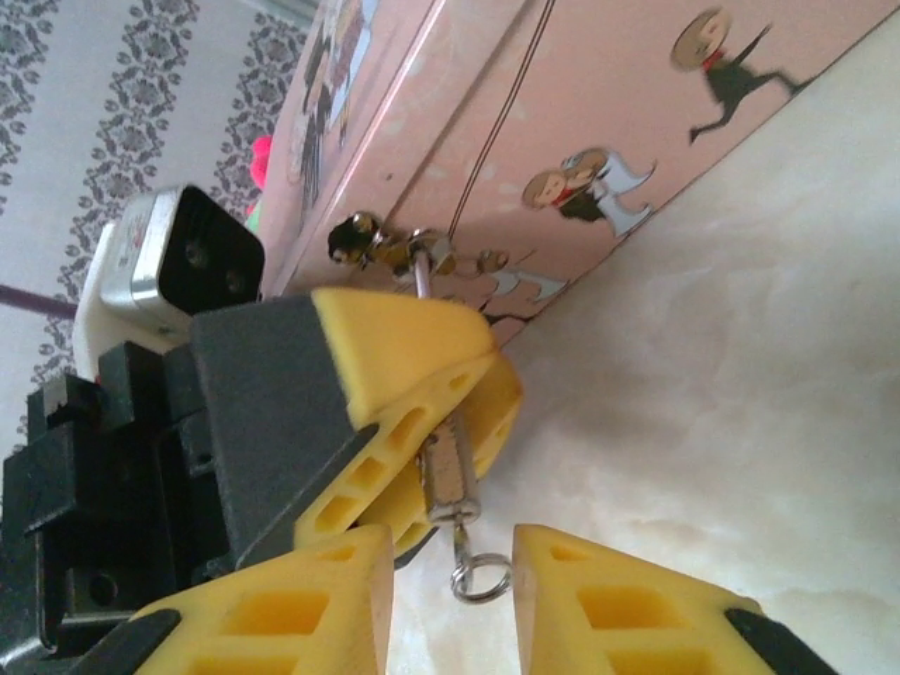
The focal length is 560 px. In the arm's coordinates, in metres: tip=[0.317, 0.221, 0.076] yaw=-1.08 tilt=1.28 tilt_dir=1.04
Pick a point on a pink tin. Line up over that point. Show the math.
Pink tin: pixel (529, 130)
Where the gripper would land: (711, 572)
Gap right in the image ≈ 0.019 m (measured parallel to the ground, though from here the point appears left of the landing spot)
Gap up in the image ≈ 0.091 m
Image right, in the arm's axes = (cos(yaw), sin(yaw)) = (cos(-1.08), sin(-1.08)) = (0.471, -0.882)
Image up, in the arm's axes = (-sin(yaw), cos(yaw)) = (0.882, 0.471)
Move = gap right * image right + gap up * image up = 0.019 * (0.471, -0.882) + 0.091 * (0.882, 0.471) = (0.089, 0.026) m
Goal = tip + move = (0.317, 0.221) + (0.089, 0.026) = (0.406, 0.247) m
Distance to move = sqrt(0.089^2 + 0.026^2) = 0.093 m
Lined up to begin with (within 0.02 m)? 0.093 >= 0.02, so no
